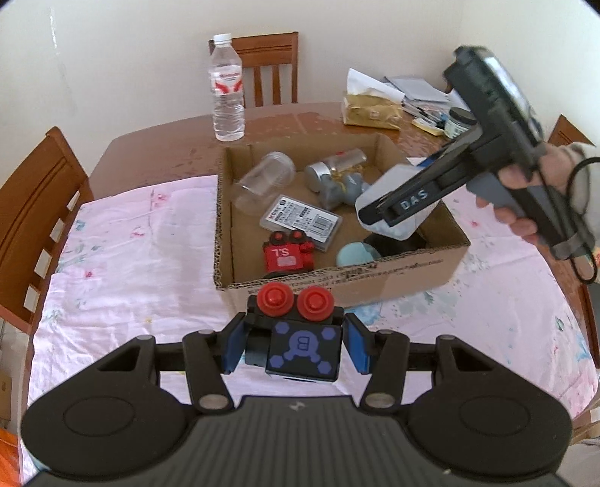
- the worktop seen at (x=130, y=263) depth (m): 0.32
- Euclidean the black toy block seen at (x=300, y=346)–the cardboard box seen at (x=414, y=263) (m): 0.16
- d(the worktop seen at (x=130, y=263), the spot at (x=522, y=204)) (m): 0.42
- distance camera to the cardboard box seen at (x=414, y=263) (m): 0.25
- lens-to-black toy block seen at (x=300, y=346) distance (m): 0.13
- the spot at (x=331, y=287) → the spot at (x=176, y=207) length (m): 0.27
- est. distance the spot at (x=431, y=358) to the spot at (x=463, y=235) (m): 0.21
